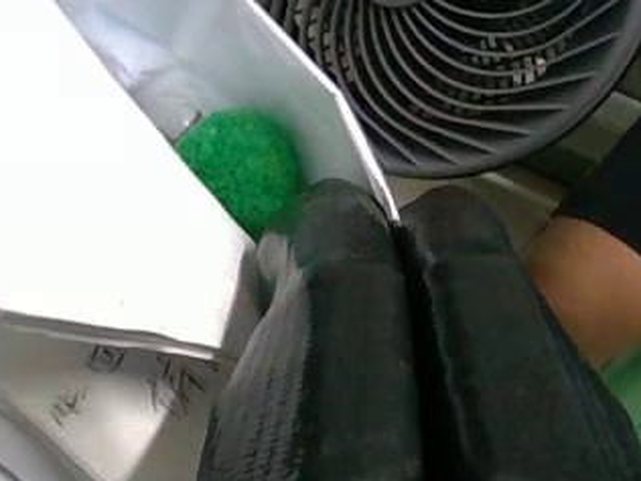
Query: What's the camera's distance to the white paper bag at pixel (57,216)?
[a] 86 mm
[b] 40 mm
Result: a
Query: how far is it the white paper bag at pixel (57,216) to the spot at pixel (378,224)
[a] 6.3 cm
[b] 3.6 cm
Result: b
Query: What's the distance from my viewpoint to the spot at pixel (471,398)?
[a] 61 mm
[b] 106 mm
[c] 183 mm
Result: a
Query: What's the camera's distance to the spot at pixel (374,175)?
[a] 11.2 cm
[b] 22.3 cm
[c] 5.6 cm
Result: a
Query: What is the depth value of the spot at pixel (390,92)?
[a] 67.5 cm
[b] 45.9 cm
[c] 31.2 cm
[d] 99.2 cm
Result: b
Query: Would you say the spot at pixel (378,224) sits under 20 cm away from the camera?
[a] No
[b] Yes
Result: b
